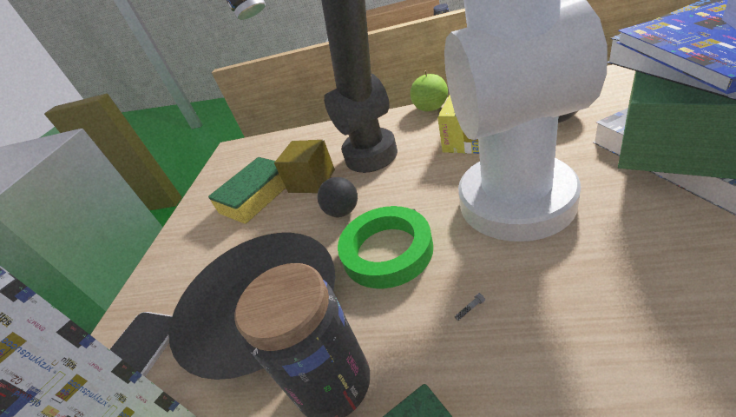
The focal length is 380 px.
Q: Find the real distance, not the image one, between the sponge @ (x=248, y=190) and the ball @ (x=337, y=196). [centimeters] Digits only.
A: 16.6
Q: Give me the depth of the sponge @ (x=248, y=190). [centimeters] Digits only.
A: 59.0
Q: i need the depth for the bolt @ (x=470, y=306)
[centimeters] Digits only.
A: 38.0
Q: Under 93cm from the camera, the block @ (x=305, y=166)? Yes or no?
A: Yes.
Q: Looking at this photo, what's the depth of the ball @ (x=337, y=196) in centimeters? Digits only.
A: 50.8
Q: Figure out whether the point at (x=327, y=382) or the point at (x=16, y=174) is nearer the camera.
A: point at (x=327, y=382)
